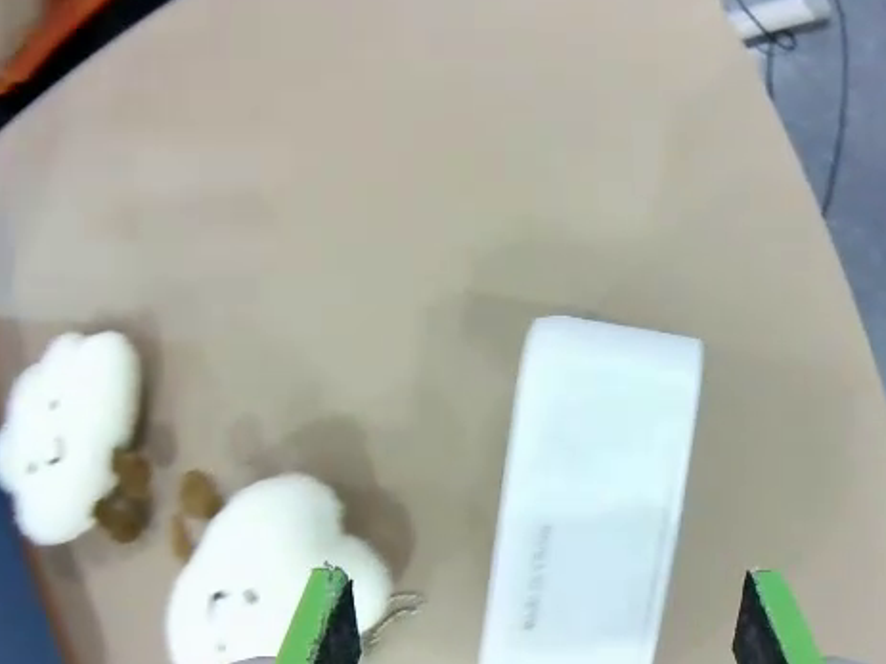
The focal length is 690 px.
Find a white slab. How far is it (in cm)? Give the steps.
Pixel: (586, 538)
Edges: (496, 534), (672, 560)
Size in pixels = sqrt((672 - 496)**2 + (560 - 534)**2) = 178 px
Real size ~ 4.8 cm
Depth = focal length * real size / size in pixels = 690 * 4.8 / 178 = 18.6 cm
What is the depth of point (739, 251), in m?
0.23
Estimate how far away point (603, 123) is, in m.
0.24
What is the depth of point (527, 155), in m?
0.25
